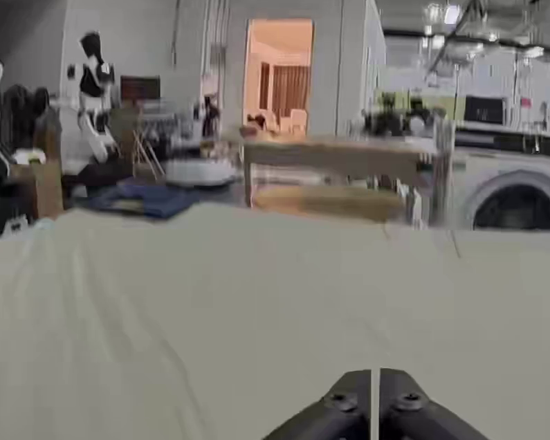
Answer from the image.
### How far is the spot at (357,51) from me, looking through this camera, in m? Reply in plain English.
The spot at (357,51) lies at roughly 5.83 metres from the camera.

### Between the spot at (357,51) and the spot at (61,405), what's the distance, in m? Reply in plain English.
The actual distance between the spot at (357,51) and the spot at (61,405) is close to 6.37 metres.

### I want to know how far the spot at (79,120) is from the spot at (376,118). In m, please. Reply in plain English.
A string stretched from the spot at (79,120) to the spot at (376,118) would measure 2.70 metres.

### Is distance camera to the spot at (61,405) smaller than 0.14 metres? Answer yes or no.
No.

### The spot at (408,244) and the spot at (68,29): distance, in m? Reply in plain English.
The estimated distance from the spot at (68,29) to the spot at (408,244) is 4.99 metres.

### What's the z-distance of the spot at (376,118) from the camera, in m? Reply in plain English.
The distance between the camera and the spot at (376,118) comes out to 2.68 metres.

### What distance is the spot at (408,244) from the camera at, in m? Reply in plain English.
The z-distance from the camera to the spot at (408,244) is 0.83 metres.

### What's the range from the camera to the spot at (443,143), in m? Reply in plain English.
The spot at (443,143) is at a depth of 1.37 metres.

